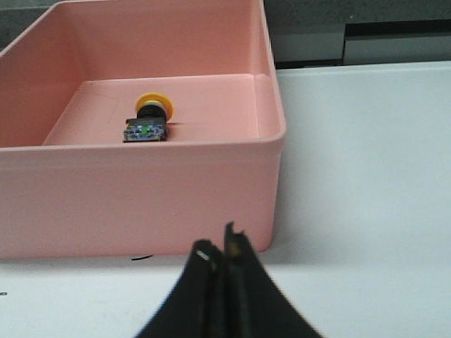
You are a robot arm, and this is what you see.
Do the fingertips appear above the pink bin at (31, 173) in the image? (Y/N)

N

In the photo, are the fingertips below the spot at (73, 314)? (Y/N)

N

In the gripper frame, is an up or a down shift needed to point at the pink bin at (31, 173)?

down

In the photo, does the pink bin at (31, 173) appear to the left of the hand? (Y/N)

Y

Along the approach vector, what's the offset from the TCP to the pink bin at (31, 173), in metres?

0.157 m

